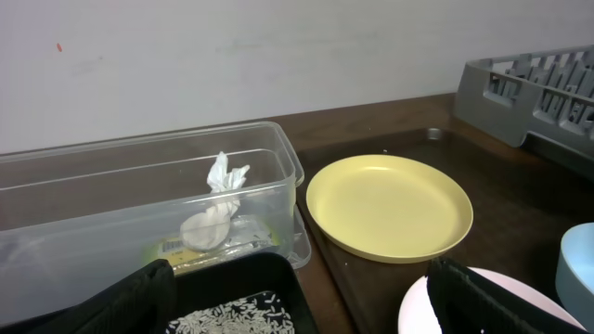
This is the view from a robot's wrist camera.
claw tip to the yellow plate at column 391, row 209 distance	0.285 m
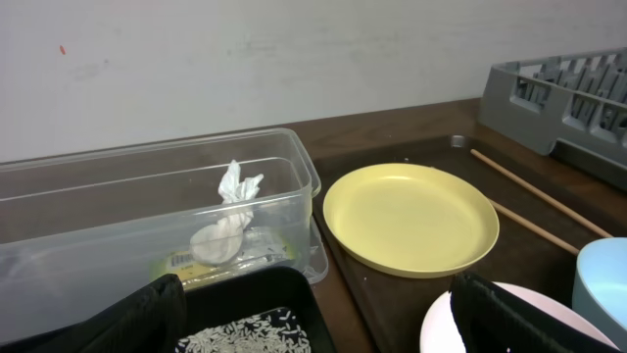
claw tip to the brown tray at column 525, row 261 distance	0.297 m
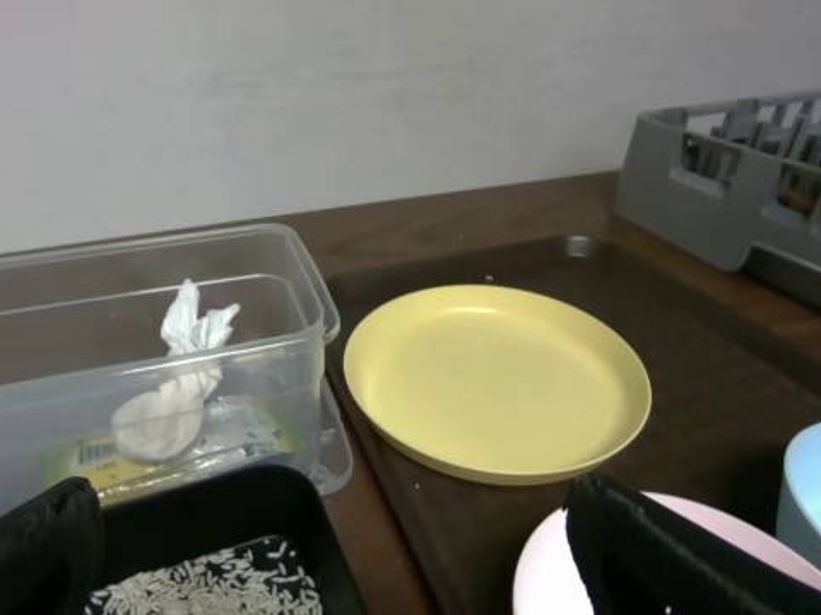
claw tip to the brown tray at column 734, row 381 distance	0.368 m
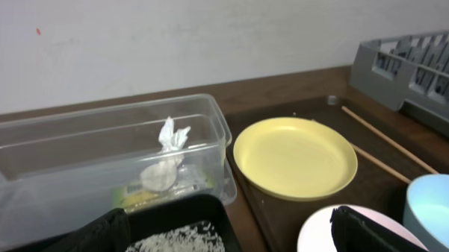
claw tip to the yellow plate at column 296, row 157 distance	0.312 m
